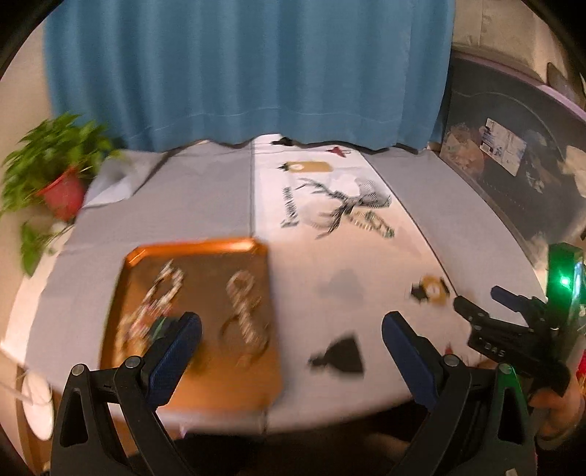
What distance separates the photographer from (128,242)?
35.5 centimetres

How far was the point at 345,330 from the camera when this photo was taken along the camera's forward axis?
0.872 feet

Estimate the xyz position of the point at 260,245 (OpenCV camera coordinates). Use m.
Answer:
(-0.048, -0.004, 0.343)

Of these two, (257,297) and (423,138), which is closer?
(257,297)

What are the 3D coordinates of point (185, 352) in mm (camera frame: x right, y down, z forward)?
(-48, 47, 87)

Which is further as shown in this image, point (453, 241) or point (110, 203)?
point (110, 203)

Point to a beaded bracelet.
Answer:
(163, 289)

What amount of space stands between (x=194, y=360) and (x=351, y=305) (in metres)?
0.214

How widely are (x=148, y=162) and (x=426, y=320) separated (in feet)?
2.316

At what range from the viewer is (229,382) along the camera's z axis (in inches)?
8.59

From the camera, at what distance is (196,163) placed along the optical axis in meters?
0.556

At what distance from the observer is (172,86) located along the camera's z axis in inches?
16.85

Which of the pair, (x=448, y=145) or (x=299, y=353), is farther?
(x=448, y=145)

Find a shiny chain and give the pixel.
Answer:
(245,311)

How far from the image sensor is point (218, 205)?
426 mm

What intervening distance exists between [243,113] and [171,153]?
0.274 m

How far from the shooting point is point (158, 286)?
0.978 ft

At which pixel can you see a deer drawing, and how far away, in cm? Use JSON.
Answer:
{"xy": [344, 205], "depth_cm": 43.5}

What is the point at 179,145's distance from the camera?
1.894ft

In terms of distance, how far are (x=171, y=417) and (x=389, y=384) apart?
25.9 cm

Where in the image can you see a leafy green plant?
[48, 154]

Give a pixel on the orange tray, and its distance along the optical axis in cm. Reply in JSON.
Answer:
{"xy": [205, 381], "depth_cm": 21.6}

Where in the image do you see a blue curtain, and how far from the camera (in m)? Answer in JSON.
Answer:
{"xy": [249, 73], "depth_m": 0.455}
